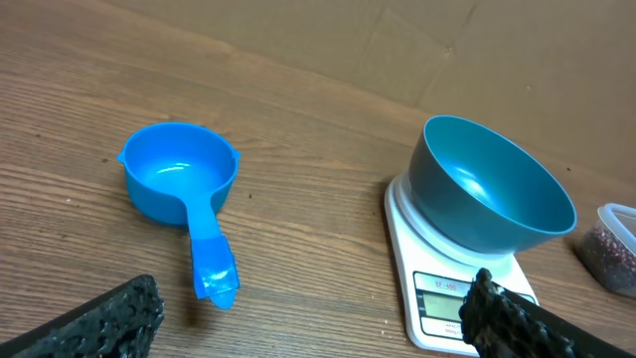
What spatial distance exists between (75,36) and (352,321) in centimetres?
47.7

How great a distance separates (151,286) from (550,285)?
45.0cm

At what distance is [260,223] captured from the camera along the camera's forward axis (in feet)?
0.983

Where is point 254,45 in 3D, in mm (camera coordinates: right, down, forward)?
(-112, -234, 560)

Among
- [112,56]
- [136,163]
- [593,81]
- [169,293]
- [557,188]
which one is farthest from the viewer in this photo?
[593,81]

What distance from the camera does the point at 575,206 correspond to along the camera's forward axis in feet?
1.888

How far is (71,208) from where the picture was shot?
245 mm

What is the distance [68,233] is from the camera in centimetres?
23.1

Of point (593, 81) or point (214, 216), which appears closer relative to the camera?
point (214, 216)

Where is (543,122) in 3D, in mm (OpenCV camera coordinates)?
(479, -122, 685)

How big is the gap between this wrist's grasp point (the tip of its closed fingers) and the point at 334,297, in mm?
188

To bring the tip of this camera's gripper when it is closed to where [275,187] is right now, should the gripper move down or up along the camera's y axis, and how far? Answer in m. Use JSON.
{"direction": "up", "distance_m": 0.026}

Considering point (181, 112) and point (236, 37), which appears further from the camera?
point (236, 37)

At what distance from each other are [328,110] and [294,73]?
11.2 cm

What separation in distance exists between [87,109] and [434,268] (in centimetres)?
37.8

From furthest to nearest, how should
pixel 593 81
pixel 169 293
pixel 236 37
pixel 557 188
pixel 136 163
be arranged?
pixel 593 81, pixel 236 37, pixel 557 188, pixel 136 163, pixel 169 293

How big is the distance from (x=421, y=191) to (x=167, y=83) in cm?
33.4

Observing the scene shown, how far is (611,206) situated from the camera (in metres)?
0.434

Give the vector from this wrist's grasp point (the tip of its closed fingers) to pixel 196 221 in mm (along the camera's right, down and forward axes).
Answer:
(-83, -5, 126)

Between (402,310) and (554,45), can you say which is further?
(554,45)

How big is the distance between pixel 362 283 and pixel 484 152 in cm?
23.1

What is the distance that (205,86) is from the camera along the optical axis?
43.2 cm

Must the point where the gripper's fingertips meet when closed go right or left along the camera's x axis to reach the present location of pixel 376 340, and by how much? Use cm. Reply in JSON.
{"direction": "right", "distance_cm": 4.6}

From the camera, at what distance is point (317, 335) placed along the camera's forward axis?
24.2cm

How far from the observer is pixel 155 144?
279 mm

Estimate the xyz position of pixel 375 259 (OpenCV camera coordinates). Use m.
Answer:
(0.055, 0.078, 0.318)

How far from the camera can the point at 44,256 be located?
0.215 meters
